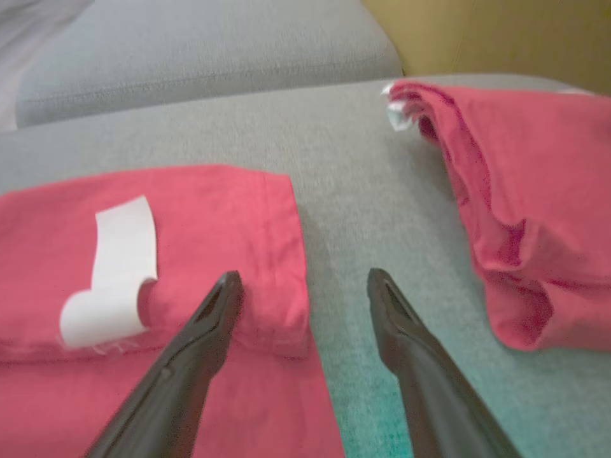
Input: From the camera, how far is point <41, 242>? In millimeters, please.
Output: 121
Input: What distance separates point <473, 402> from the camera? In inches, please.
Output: 2.3
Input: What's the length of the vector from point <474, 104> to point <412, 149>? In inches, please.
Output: 2.8
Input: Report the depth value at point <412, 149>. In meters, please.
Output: 0.201
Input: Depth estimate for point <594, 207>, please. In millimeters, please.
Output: 115
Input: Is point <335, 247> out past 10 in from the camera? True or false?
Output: false
